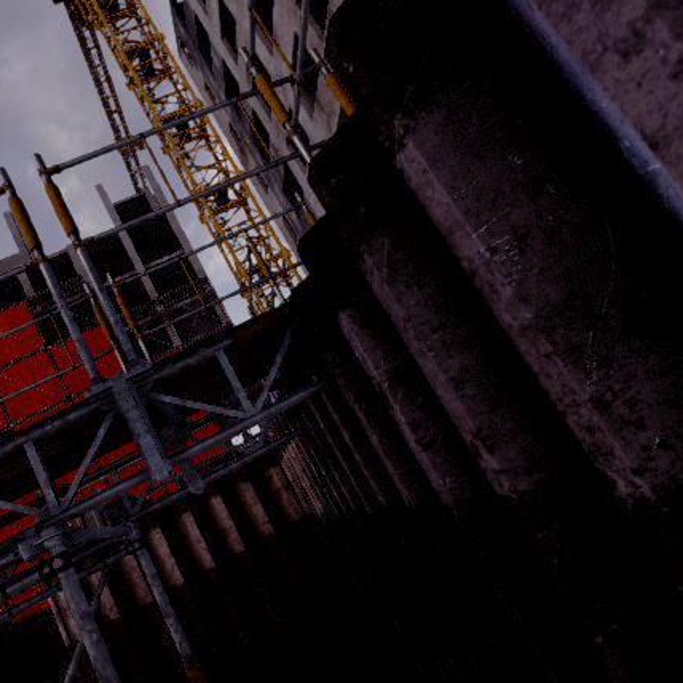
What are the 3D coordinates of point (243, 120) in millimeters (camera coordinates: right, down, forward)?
(-6353, -13923, 33003)

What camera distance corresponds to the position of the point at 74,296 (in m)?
40.7

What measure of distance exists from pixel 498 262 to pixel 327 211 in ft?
2.66

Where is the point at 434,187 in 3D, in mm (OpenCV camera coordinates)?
(200, -336, 1184)

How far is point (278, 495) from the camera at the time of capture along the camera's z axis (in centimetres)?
777

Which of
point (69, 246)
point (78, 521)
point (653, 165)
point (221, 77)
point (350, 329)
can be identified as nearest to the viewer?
point (653, 165)

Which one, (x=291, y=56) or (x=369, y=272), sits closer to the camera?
(x=369, y=272)

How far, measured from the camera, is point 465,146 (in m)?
1.13

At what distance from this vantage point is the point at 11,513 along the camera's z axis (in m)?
3.42

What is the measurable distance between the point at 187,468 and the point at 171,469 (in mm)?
1429

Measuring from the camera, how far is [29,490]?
328cm

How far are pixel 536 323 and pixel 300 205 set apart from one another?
12.6ft

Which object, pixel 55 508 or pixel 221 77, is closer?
pixel 55 508

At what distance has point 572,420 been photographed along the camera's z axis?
1110 mm

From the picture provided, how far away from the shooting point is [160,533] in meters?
7.22

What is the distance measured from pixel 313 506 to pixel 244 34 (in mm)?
27304

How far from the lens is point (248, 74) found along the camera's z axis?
1135 inches

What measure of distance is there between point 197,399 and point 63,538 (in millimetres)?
1485

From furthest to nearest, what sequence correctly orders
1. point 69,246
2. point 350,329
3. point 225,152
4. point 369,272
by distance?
point 69,246, point 225,152, point 350,329, point 369,272

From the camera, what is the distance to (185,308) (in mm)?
38633

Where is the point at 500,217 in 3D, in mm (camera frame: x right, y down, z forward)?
(318, -248, 1103)

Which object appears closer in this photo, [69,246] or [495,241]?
[495,241]

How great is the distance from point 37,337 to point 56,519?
36.6 meters
